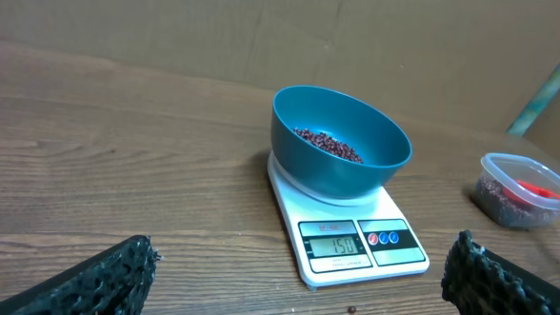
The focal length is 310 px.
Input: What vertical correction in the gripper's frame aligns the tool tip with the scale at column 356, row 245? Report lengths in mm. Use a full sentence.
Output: For the arm to point straight at the scale at column 356, row 245, its up/down shift in the gripper frame is 159 millimeters down.
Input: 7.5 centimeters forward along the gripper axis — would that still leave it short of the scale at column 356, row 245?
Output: yes
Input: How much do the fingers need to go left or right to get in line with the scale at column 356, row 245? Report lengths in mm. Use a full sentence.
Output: With respect to the gripper tips, the lateral displacement of the scale at column 356, row 245 is 52 millimeters right.
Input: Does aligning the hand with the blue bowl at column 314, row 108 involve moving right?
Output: yes
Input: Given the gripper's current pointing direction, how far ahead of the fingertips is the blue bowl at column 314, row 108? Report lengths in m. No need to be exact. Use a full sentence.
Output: Projected onto the approach axis, the distance from the fingertips to the blue bowl at column 314, row 108 comes to 0.34 meters.
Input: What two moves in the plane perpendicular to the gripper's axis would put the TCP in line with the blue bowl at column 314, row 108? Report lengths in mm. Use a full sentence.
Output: The in-plane displacement from the gripper axis to the blue bowl at column 314, row 108 amounts to 12 millimeters right and 73 millimeters down.
